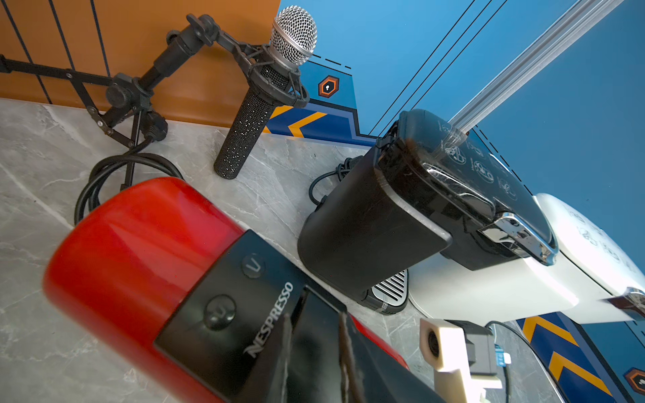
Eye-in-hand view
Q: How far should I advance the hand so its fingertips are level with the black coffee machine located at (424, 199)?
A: About 122mm
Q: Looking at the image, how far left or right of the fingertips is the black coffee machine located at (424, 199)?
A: Right: 100mm
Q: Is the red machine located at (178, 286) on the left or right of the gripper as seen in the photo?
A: Left
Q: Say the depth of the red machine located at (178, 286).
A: About 84mm
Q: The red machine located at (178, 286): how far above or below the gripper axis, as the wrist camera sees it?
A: Up: 22mm
